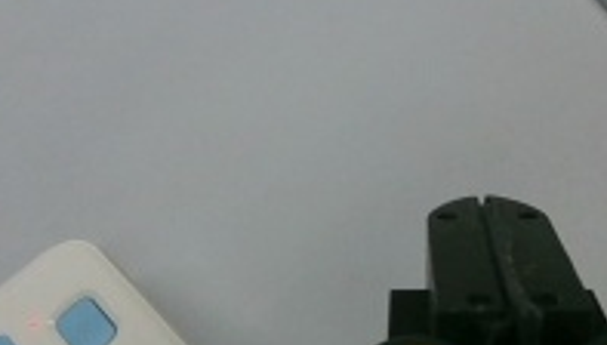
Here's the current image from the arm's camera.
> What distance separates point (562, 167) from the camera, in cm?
About 21.2 centimetres
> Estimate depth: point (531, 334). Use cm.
About 7.4 centimetres
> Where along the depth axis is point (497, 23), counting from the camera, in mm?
About 261 millimetres
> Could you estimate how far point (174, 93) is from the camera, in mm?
About 281 millimetres
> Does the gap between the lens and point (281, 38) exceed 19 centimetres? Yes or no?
Yes
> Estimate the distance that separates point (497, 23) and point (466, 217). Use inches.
About 6.8 inches
